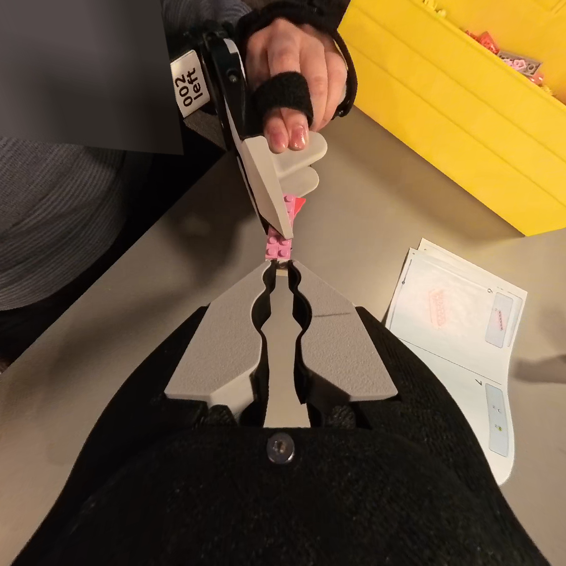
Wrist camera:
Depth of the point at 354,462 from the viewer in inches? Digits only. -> 1.9
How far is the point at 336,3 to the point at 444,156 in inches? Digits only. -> 71.1
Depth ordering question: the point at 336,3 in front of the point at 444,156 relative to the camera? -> no
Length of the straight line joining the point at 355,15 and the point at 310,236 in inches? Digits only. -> 7.3
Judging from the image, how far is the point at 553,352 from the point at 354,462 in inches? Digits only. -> 12.8
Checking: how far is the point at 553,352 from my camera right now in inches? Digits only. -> 9.4
